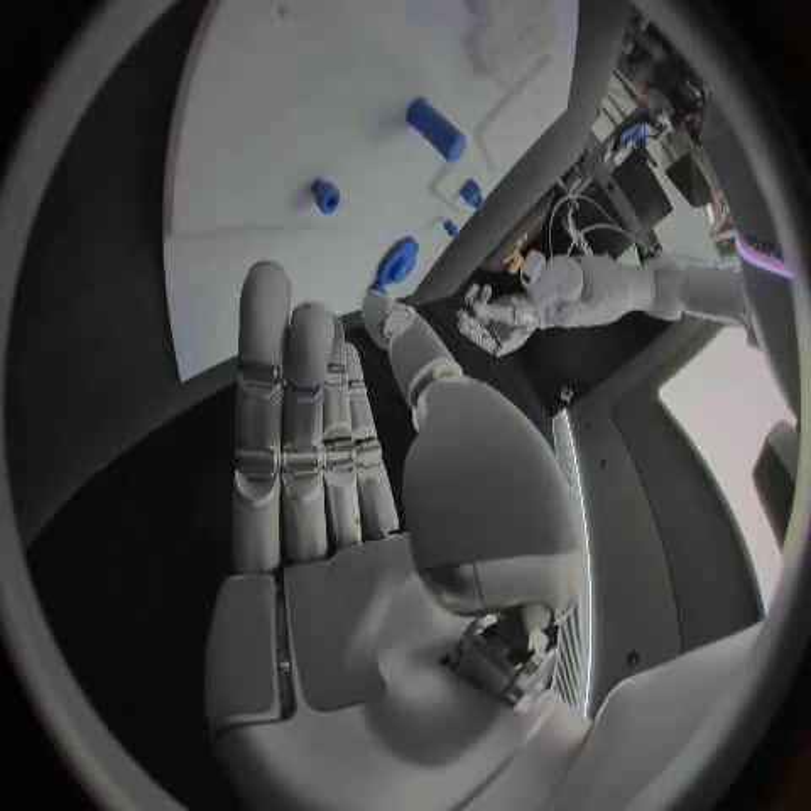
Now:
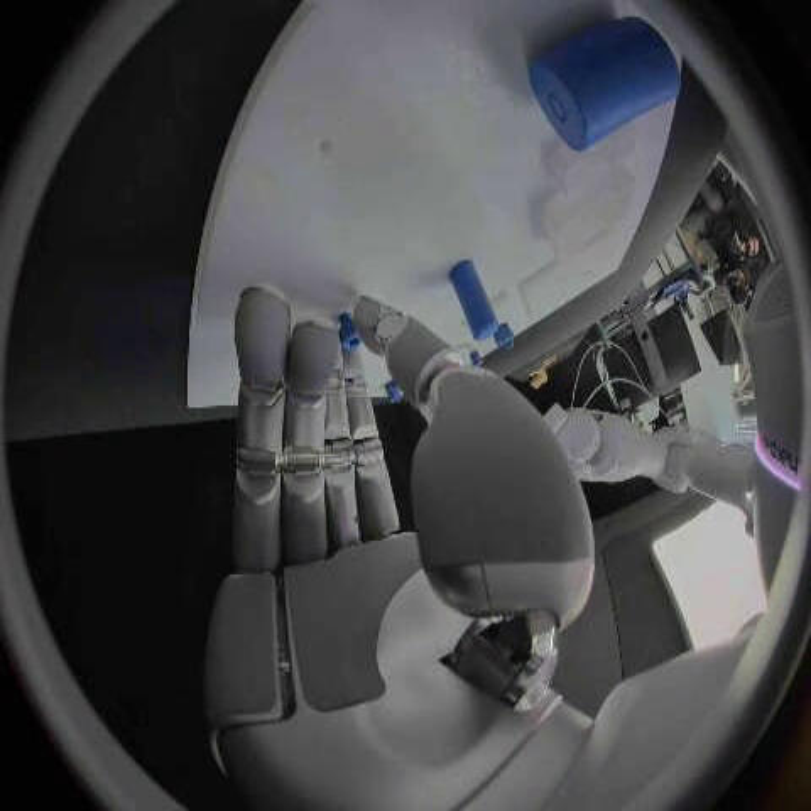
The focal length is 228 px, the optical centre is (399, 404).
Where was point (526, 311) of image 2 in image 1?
[489, 166]
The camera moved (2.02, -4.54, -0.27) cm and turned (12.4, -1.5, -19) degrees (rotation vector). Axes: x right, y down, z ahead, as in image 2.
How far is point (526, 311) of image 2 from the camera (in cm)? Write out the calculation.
In image 1: (489, 166)
Lens distortion: too large to triangulate
Depth by eye ≈ 24.9 cm
